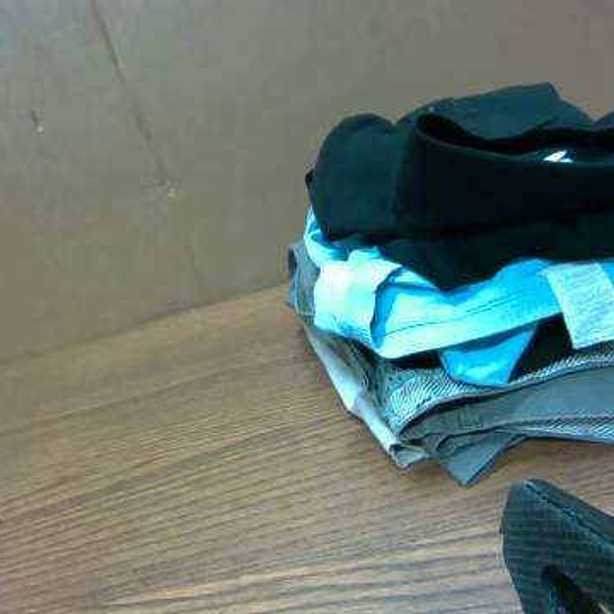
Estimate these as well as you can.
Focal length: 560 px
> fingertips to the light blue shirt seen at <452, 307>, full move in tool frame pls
0.112m right; 0.055m down; 0.203m forward.
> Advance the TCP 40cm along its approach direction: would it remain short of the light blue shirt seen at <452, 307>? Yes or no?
No.
